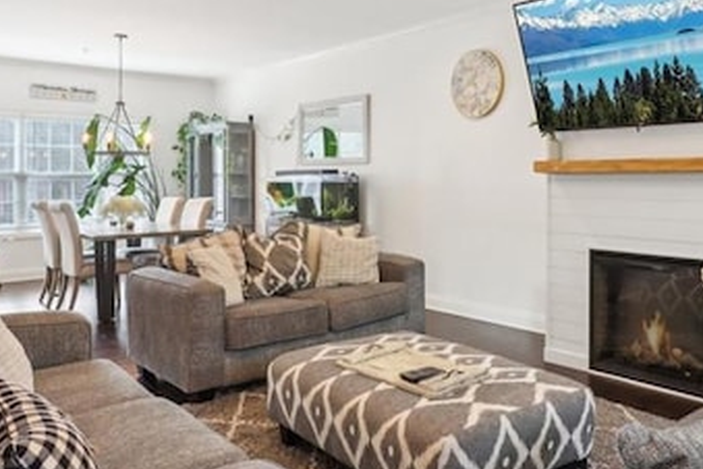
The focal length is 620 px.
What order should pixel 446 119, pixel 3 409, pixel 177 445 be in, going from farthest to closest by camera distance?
pixel 446 119 → pixel 177 445 → pixel 3 409

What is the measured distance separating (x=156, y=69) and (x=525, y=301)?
560 centimetres

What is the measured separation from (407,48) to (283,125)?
229cm

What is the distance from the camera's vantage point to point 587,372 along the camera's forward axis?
150 inches

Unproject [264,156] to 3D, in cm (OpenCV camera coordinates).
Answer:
(-106, -100, 799)

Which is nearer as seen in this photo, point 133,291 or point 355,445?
point 355,445

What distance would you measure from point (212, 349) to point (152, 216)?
17.1ft

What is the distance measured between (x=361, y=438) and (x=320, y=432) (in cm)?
28

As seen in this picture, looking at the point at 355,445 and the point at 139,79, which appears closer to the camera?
the point at 355,445

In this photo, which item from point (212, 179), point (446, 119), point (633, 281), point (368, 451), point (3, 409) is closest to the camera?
point (3, 409)

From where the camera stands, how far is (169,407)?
7.39ft

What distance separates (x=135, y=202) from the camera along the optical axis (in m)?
6.12

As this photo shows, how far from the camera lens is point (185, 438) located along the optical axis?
196 cm

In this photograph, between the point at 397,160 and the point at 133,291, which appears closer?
the point at 133,291

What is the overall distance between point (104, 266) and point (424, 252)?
2771 mm

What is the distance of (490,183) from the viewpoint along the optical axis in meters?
5.13

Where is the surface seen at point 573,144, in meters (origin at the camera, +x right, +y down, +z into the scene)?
(1.45, -0.59, 3.90)

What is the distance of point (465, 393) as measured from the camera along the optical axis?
2.30m

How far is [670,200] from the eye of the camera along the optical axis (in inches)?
133

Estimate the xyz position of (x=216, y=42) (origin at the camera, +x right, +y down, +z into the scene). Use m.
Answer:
(-1.34, -1.95, 6.40)

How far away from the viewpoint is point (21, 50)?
23.1ft

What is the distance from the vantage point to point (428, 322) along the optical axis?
524 cm

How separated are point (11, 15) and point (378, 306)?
4.06 metres
